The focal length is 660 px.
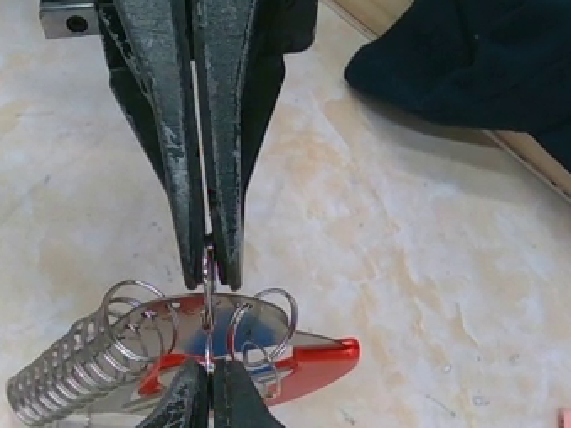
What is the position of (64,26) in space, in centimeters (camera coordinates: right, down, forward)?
(-6.4, -5.4, 19.4)

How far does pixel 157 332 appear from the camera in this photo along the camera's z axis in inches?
6.43

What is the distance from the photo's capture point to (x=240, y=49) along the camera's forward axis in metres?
0.14

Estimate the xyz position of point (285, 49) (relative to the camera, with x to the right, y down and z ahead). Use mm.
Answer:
(0, -47, 199)

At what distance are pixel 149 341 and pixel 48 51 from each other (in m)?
0.26

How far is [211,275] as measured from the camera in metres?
0.15

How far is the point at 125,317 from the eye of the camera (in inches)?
6.57

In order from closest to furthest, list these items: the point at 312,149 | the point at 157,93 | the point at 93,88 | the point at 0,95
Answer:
the point at 157,93 < the point at 0,95 < the point at 93,88 < the point at 312,149

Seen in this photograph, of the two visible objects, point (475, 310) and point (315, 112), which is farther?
point (315, 112)

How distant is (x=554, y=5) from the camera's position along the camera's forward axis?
384 millimetres

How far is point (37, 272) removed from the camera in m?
0.31

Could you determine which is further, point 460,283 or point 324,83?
point 324,83

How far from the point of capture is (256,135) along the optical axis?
0.606 feet

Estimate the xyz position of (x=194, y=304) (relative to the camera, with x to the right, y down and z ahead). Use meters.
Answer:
(-0.023, 0.022, 0.162)

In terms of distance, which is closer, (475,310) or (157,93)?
(157,93)

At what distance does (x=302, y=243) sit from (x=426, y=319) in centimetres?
8.2

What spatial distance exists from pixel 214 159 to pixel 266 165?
0.790ft

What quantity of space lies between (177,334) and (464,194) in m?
0.30

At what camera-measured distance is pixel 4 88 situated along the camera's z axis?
0.35 m

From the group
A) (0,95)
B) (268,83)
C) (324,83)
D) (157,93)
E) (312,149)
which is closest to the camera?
(157,93)

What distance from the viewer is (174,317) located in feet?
0.53

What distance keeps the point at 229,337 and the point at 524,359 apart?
0.894ft

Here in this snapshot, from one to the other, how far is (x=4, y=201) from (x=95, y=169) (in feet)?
0.16
